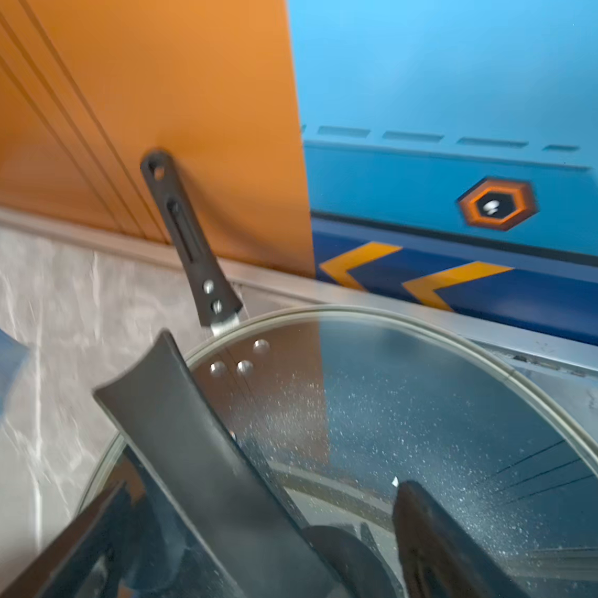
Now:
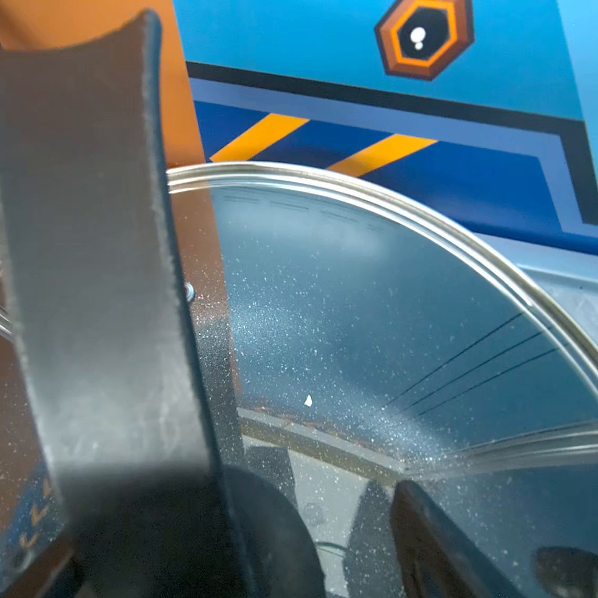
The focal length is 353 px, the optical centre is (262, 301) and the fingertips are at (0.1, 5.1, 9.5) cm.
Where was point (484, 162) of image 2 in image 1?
[560, 285]
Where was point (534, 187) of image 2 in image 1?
out of view
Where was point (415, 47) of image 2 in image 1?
[490, 212]
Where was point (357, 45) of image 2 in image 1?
[442, 207]
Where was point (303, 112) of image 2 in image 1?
[397, 243]
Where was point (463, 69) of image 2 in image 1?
[533, 226]
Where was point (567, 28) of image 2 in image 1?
out of view
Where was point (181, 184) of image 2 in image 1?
[295, 317]
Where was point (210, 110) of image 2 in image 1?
[323, 238]
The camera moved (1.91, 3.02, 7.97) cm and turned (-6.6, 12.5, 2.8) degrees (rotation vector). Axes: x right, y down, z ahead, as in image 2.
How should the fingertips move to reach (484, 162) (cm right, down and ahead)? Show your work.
In image 1: (560, 285)
Lens distortion: small, but non-square pixels can throw off triangulation
Depth ≈ 22.9 cm
Right of the camera ≈ 14.4 cm
Down from the camera ≈ -8.4 cm
Offset = (right, down, depth) − fingertips = (14.4, -8.4, 22.9) − (0.1, 5.1, 9.5) = (14.3, -13.5, 13.4) cm
Between the fingers? no
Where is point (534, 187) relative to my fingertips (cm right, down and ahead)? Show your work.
In image 1: out of view, so can't triangulate
Depth ≈ 23.6 cm
Right of the camera ≈ 18.3 cm
Down from the camera ≈ -7.1 cm
Offset = (right, down, depth) − fingertips = (18.3, -7.1, 23.6) − (0.1, 5.1, 9.5) = (18.2, -12.2, 14.1) cm
Between the fingers? no
